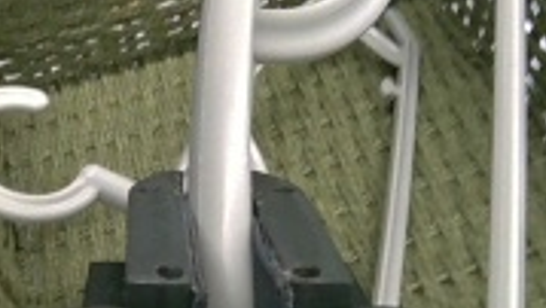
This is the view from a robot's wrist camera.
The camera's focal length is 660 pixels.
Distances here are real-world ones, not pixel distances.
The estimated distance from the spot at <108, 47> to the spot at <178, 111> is 55 mm.
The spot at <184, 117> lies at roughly 351 mm from the camera.
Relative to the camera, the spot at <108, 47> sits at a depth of 361 mm.
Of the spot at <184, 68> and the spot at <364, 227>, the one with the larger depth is the spot at <184, 68>.
